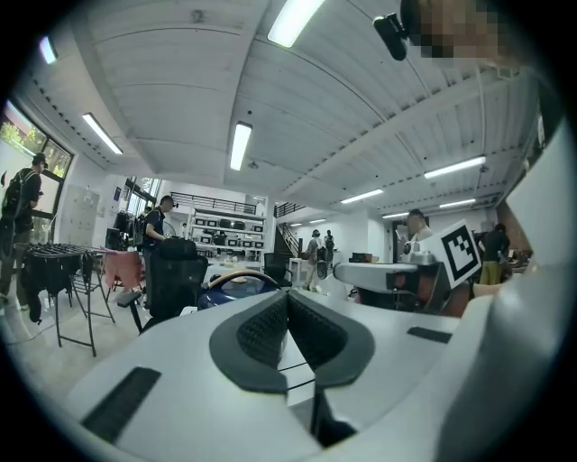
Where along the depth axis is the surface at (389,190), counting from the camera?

10.8 ft

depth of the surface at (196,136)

6.0 ft

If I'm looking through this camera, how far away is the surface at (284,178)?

11.1 ft

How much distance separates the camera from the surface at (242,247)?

10.7 ft

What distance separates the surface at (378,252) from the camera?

15.3 ft

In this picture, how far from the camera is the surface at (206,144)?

6.7 ft

